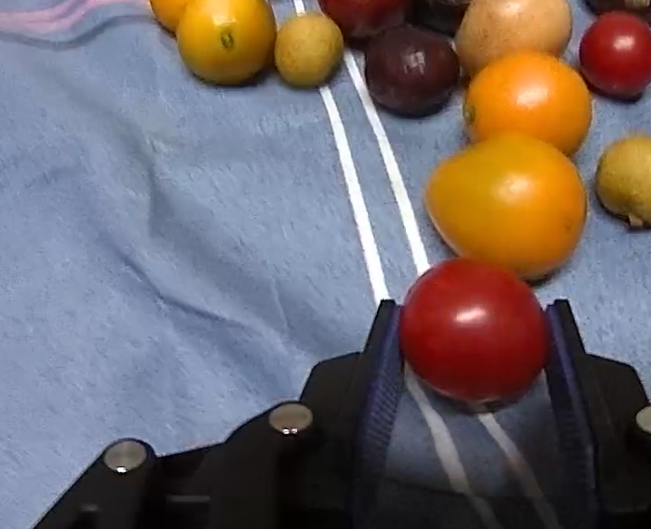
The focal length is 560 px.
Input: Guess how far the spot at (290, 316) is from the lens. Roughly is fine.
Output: The camera is 15 cm from the spot at (290, 316).
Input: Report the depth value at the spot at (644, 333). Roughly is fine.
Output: The depth is 13 cm.
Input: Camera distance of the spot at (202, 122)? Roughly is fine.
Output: Maybe 19 cm.
